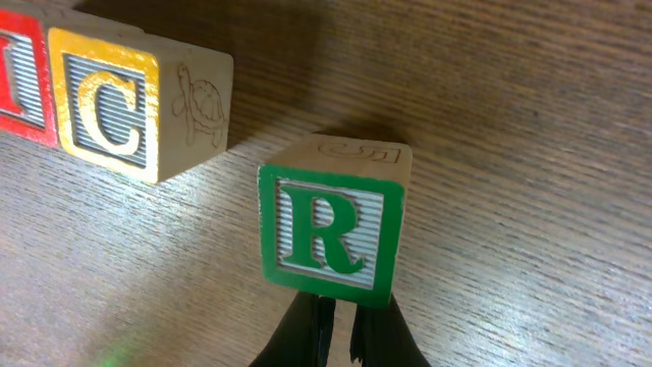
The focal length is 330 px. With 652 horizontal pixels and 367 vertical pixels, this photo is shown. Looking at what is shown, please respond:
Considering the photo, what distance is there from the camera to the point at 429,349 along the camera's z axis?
0.355 feet

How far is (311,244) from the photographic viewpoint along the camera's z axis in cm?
7.3

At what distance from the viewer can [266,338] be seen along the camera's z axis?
0.129 metres

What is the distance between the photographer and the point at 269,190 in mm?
72

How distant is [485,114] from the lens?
0.262 feet

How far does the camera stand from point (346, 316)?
0.113 m

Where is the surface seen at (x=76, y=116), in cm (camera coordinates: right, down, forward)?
(-5.9, -1.6, 7.8)

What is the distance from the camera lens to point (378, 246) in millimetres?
69

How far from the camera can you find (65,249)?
14.6 centimetres

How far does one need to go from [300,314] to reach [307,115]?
0.170 feet

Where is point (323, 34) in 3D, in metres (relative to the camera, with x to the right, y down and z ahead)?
(0.000, -0.038, 0.084)

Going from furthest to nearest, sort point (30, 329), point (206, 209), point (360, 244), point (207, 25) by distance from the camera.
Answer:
point (30, 329), point (206, 209), point (207, 25), point (360, 244)

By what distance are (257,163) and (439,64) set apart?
0.058m

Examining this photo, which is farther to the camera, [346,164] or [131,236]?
[131,236]

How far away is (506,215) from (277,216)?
6.0 centimetres

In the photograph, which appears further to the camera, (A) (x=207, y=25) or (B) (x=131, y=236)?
(B) (x=131, y=236)

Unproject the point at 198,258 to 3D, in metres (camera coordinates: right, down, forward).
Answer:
(-0.047, 0.029, 0.124)

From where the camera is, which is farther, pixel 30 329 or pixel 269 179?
pixel 30 329

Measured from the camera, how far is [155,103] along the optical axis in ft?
0.233

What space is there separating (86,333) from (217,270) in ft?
0.330

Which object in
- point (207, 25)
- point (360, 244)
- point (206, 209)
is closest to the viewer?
point (360, 244)

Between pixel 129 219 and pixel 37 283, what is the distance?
83 millimetres
